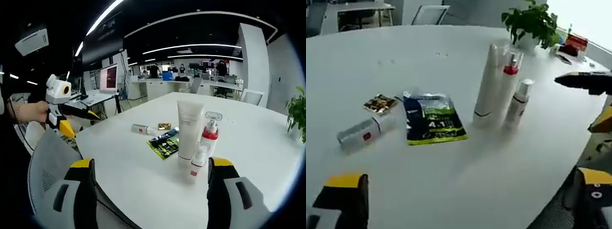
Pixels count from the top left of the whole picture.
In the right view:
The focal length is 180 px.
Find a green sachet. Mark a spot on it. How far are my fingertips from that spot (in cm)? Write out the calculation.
Where the fingertips would meet: at (465, 160), depth ~ 12.4 cm
Green sachet: at (433, 118), depth ~ 37.7 cm
Forward = object depth - fingertip depth = 37.7 - 12.4 = 25.3 cm
Right of the fingertips ~ -7.5 cm
Down from the fingertips ~ 0.7 cm
Total distance = sqrt(forward**2 + right**2 + down**2) = sqrt(25.3**2 + (-7.5)**2 + 0.7**2) = 26.4 cm
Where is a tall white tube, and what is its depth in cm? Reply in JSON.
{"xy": [489, 82], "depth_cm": 33.1}
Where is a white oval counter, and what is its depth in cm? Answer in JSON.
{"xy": [321, 101], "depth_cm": 33.6}
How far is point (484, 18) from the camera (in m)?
3.100
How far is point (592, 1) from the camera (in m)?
1.748
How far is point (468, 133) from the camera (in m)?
0.363
